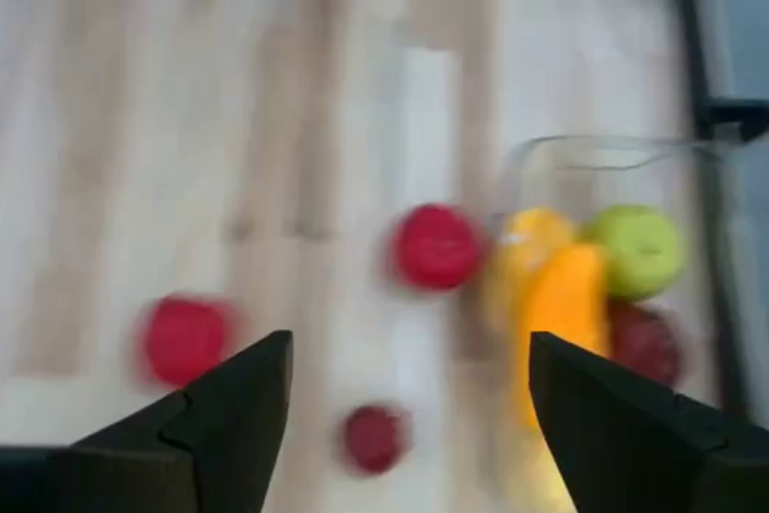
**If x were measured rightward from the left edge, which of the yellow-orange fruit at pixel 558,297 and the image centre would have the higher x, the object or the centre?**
the object

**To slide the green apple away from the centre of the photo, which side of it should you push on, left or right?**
left

